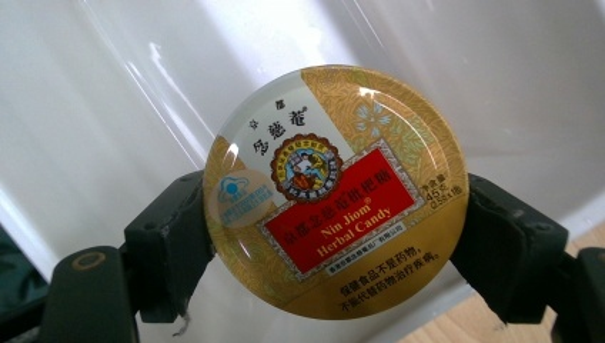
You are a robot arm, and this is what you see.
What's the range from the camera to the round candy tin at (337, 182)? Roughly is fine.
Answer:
The round candy tin at (337, 182) appears at a camera distance of 7 cm.
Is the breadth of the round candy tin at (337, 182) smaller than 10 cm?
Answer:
Yes
